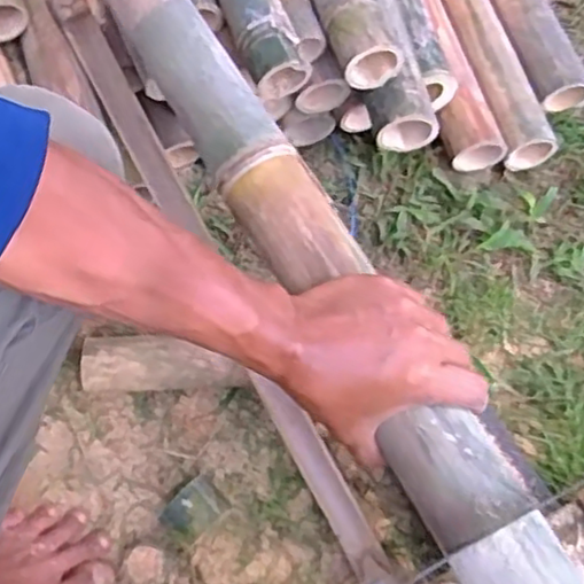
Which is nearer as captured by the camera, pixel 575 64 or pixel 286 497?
pixel 286 497

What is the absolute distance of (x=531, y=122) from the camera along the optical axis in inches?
34.10

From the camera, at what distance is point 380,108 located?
751 mm

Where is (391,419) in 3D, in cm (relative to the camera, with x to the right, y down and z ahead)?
(6.3, 8.1, 52.5)

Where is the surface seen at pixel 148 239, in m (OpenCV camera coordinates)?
(-0.079, -0.029, 0.418)

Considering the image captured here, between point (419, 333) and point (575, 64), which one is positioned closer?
point (419, 333)

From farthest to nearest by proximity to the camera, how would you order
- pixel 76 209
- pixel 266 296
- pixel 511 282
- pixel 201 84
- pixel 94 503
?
pixel 511 282, pixel 94 503, pixel 201 84, pixel 266 296, pixel 76 209

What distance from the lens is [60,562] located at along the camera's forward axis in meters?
0.67

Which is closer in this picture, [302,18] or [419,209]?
[302,18]

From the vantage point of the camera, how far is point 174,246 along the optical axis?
437 mm

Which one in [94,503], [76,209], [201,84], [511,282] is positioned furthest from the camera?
[511,282]

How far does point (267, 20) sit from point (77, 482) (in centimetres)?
45.6

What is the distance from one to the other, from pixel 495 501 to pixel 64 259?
0.982 ft

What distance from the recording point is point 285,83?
701 millimetres

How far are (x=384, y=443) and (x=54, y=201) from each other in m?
0.28

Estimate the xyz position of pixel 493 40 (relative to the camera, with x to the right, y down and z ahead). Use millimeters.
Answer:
(233, -293, 896)

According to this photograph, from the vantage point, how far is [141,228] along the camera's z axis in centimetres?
41.4

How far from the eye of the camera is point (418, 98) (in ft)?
2.44

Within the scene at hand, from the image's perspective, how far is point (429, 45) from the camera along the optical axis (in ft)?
2.69

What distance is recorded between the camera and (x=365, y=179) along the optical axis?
878mm

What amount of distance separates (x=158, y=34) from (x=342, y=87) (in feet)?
0.75

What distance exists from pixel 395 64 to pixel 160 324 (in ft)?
1.32

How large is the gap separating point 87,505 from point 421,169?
0.49 meters
